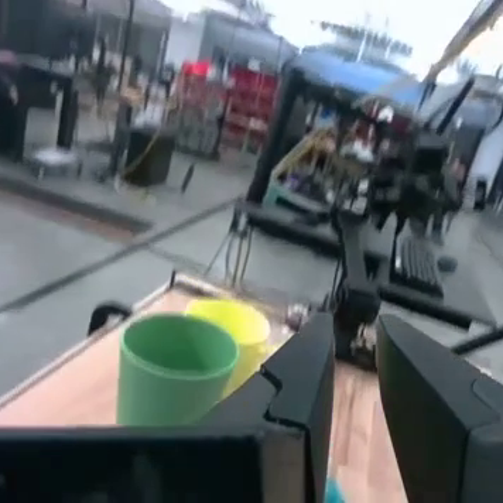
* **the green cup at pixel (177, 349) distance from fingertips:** 11.3 in
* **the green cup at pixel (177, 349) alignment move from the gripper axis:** left 4.8 in, down 5.6 in
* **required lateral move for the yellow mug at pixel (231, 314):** left
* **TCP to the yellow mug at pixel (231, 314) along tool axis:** 12.3 in
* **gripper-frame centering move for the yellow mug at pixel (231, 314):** left 3.8 in, down 6.2 in
